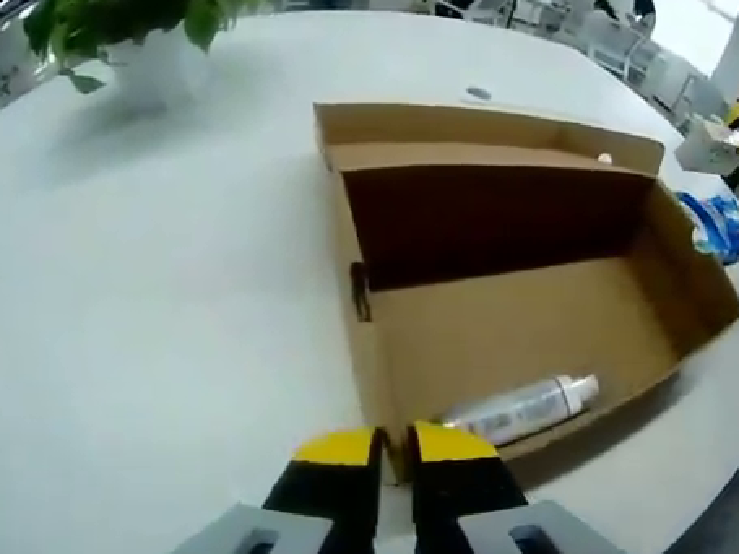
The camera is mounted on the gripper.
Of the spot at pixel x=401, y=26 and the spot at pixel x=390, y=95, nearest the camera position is the spot at pixel x=390, y=95.
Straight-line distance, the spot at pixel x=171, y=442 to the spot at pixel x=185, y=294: eleven centimetres.
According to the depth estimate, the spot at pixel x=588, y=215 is twenty-four centimetres from the camera.
